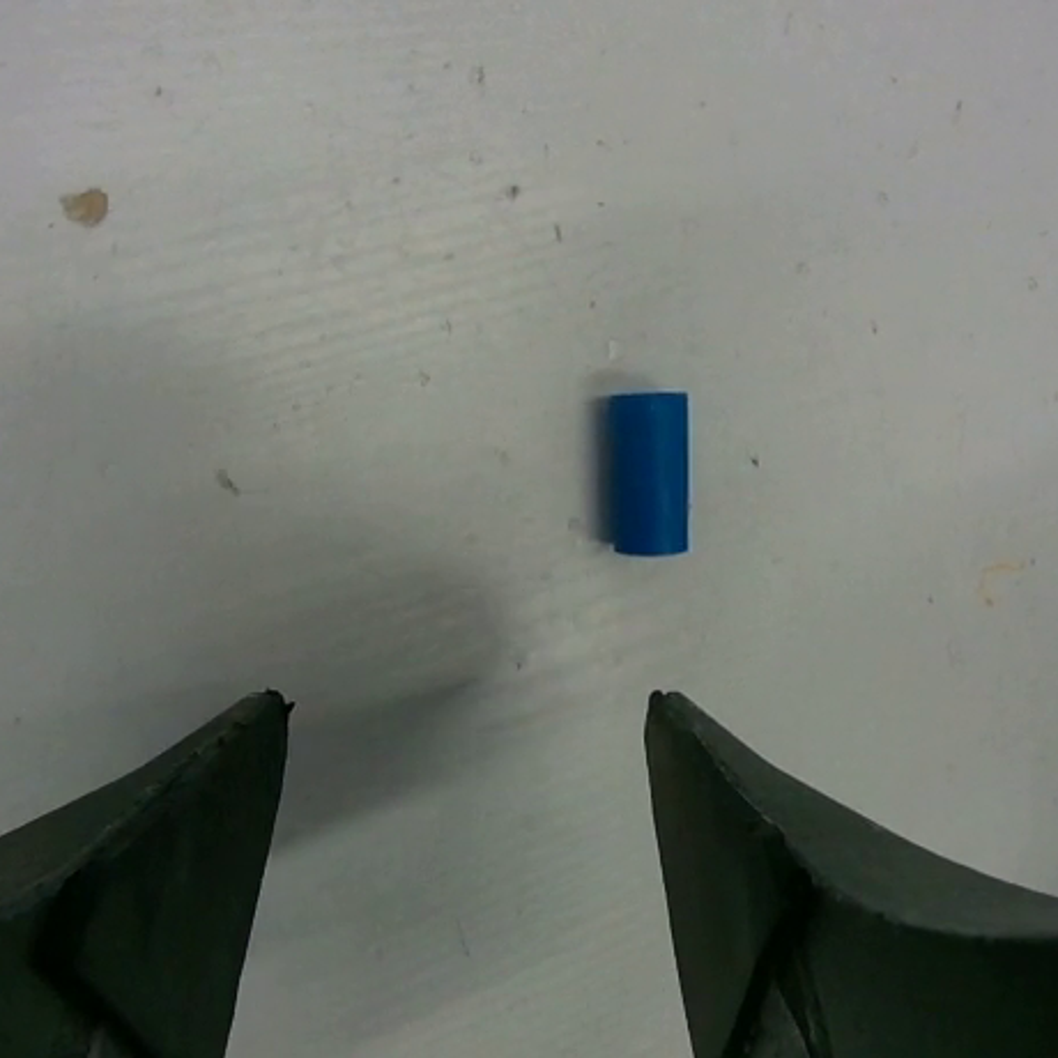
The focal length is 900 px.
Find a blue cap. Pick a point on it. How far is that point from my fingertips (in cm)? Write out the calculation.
Where the fingertips would meet: pixel (477, 707), depth ≈ 14.8 cm
Blue cap: pixel (642, 424), depth ≈ 16.6 cm
Forward = object depth − fingertip depth = 16.6 − 14.8 = 1.8 cm
Right of the fingertips ≈ 3.0 cm
Down from the fingertips ≈ -4.9 cm
Distance = √(forward² + right² + down²) = √(1.8² + 3.0² + (-4.9)²) = 6.0 cm
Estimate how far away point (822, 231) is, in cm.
18.9
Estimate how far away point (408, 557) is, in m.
0.166
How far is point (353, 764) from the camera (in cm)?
16.7
